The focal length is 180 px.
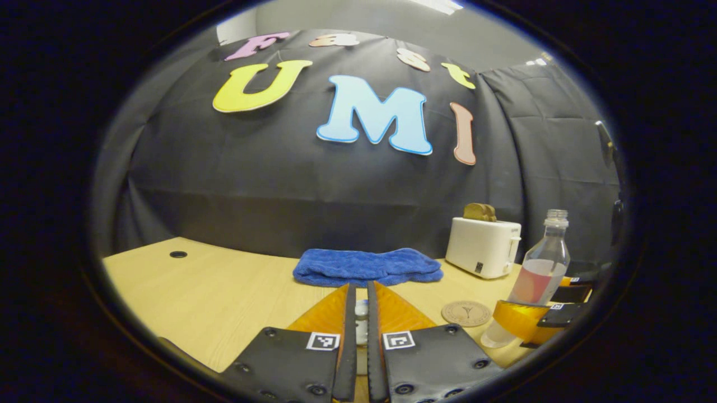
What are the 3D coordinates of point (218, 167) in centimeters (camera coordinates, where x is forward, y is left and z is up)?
(41.7, 43.7, 14.0)

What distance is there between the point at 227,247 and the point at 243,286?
0.268 metres

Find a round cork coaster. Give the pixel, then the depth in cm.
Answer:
[466,313], 21.5 cm

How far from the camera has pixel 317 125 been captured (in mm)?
488

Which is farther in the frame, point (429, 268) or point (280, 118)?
point (280, 118)

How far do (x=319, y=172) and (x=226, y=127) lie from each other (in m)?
0.381

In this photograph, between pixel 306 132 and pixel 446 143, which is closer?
pixel 306 132

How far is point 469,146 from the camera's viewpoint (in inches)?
23.66

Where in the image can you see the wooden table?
(213, 291)

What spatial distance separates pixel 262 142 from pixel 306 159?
157 millimetres

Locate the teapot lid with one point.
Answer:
(361,323)

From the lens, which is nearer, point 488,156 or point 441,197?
point 441,197

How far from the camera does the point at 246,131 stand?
0.437 meters

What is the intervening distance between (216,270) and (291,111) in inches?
21.94

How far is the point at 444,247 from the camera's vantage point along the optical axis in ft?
1.898

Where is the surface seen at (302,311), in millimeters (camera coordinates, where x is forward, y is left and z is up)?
(233, 90, -190)

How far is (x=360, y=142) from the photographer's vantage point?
1.680 ft

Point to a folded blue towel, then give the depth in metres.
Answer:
(367,267), 0.398 metres

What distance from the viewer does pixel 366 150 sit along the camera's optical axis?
0.515m

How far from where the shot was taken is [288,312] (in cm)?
22.1

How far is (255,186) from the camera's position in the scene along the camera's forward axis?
0.452m
